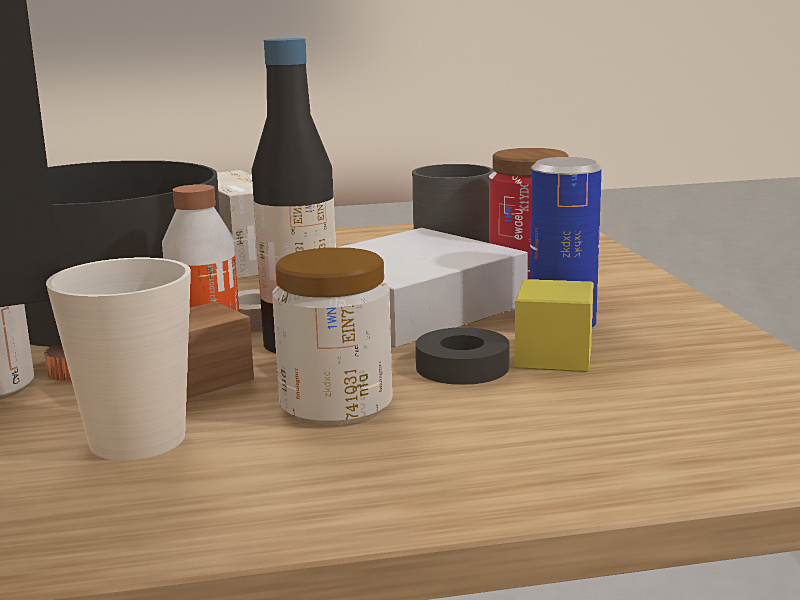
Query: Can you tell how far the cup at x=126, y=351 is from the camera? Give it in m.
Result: 0.577 metres
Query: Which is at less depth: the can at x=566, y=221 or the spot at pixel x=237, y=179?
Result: The can at x=566, y=221
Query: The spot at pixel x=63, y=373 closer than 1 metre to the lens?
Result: Yes
